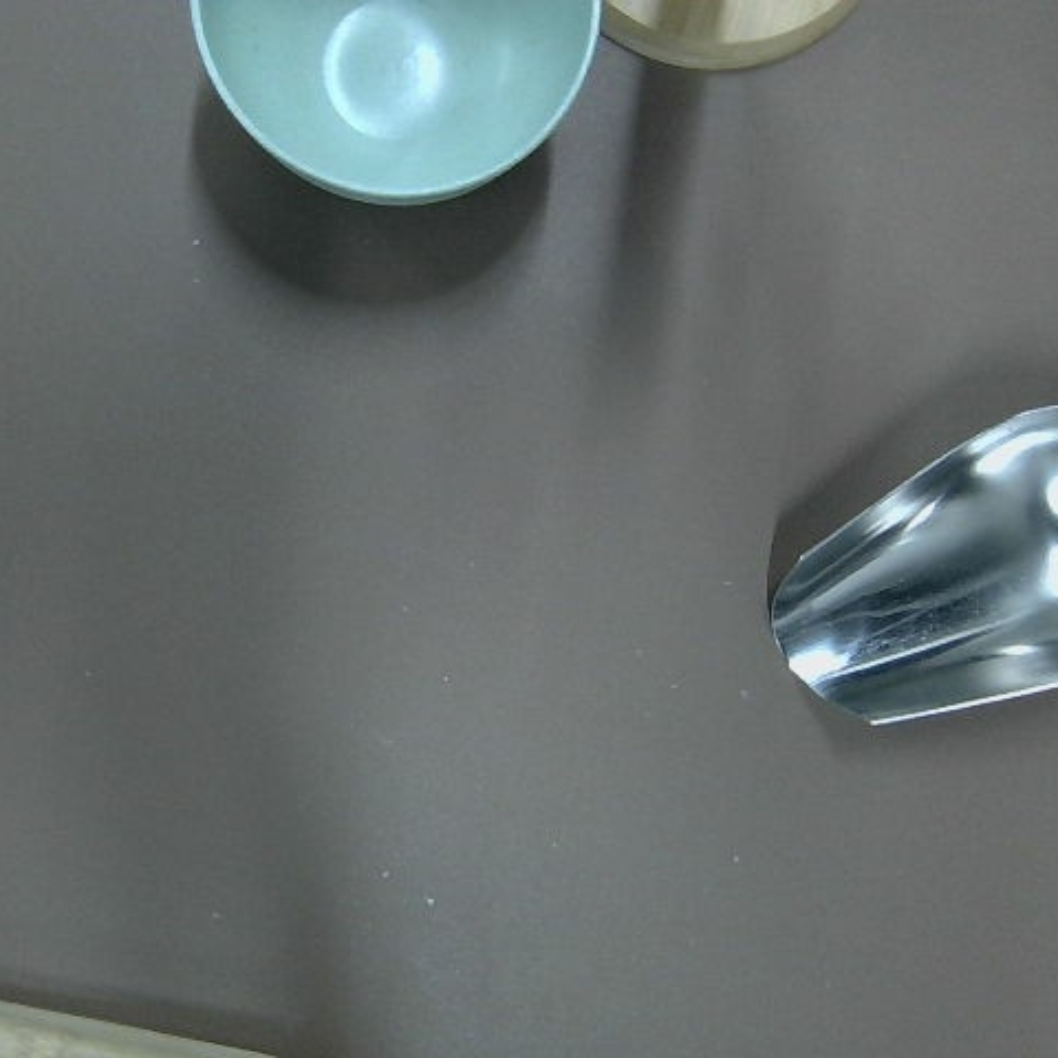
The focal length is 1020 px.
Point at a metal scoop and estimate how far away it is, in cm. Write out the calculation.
Pixel: (968, 576)
Edge pixels: (942, 457), (998, 702)
Span in the image = √((998 − 942)² + (702 − 457)²) = 251 px
Real span ≈ 9.3 cm
Distance from the camera = focal length × real span ÷ span in the image = 1020 × 9.3 ÷ 251 = 37.8 cm
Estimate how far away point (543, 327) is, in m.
0.390
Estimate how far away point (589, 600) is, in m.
0.389
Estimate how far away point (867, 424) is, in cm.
39.7
